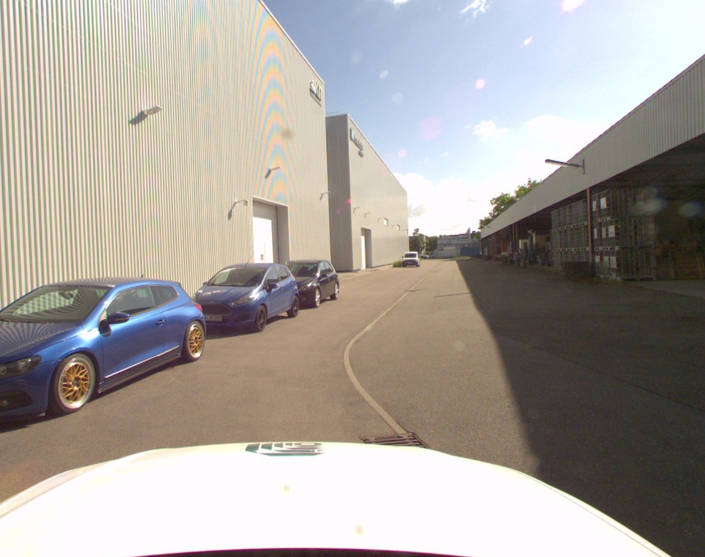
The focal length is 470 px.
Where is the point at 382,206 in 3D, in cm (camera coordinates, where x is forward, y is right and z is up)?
(6376, 334, 955)

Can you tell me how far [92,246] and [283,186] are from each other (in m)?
15.2

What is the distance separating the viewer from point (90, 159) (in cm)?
1100

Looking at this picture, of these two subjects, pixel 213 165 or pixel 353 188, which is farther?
pixel 353 188

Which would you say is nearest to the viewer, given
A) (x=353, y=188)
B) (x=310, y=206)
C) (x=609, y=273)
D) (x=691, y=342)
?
(x=691, y=342)

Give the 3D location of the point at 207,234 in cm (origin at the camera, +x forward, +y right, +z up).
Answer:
(1695, -558, 164)

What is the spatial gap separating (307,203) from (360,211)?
19105 millimetres

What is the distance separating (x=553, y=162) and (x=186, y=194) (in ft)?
53.9

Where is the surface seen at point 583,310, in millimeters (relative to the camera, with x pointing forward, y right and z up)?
(11528, 5020, -687)

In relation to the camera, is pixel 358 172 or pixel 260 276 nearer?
pixel 260 276

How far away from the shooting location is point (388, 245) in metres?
69.4

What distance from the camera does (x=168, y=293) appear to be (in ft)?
22.3

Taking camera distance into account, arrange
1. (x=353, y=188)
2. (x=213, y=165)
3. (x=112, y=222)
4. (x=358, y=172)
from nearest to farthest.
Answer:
(x=112, y=222)
(x=213, y=165)
(x=353, y=188)
(x=358, y=172)

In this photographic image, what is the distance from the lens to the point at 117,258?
12.0 meters

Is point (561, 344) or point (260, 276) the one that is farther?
point (260, 276)

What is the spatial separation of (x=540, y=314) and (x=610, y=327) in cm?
216

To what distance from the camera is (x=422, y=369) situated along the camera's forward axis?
651 cm

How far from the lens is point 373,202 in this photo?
56564 mm

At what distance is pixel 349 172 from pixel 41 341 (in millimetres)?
40473

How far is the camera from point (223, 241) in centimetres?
1825

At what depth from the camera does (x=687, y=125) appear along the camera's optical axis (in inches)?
516

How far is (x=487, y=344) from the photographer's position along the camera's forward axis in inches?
306

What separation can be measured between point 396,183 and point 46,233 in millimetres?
74378
